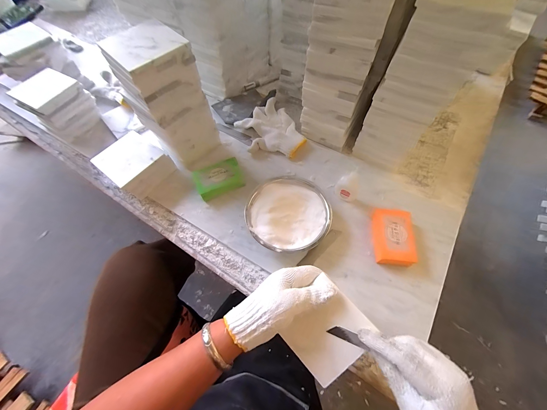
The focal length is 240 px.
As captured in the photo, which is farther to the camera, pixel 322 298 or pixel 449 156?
pixel 449 156

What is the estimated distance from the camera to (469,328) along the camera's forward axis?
1.076 m

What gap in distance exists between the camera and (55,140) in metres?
0.578

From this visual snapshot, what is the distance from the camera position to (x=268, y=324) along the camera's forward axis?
27.3 cm

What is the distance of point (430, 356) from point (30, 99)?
0.895 meters

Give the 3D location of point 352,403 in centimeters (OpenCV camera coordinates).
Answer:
(32.0, 80.9, 96.1)

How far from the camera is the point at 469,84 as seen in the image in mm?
654

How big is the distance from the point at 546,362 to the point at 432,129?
131.1 centimetres

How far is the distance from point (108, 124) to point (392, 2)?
0.624 metres

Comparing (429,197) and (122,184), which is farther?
(429,197)

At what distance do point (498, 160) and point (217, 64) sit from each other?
1.724 meters

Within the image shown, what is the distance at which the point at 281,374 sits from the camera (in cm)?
42.3

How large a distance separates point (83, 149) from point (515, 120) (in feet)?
8.482

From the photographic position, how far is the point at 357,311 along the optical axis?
298 millimetres

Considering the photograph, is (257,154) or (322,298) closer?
(322,298)

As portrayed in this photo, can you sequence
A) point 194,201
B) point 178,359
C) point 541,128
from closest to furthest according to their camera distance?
point 178,359
point 194,201
point 541,128

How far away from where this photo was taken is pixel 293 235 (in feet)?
1.353

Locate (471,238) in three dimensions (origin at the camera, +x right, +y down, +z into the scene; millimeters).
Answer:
(1000, 168, 1194)

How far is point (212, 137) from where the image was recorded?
0.509 meters

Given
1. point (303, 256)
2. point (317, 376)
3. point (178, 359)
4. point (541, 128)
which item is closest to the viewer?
point (178, 359)

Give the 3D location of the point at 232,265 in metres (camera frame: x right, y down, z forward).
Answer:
(-0.076, 0.111, 0.431)

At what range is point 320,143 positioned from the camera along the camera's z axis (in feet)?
1.778

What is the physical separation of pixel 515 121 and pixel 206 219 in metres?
2.398
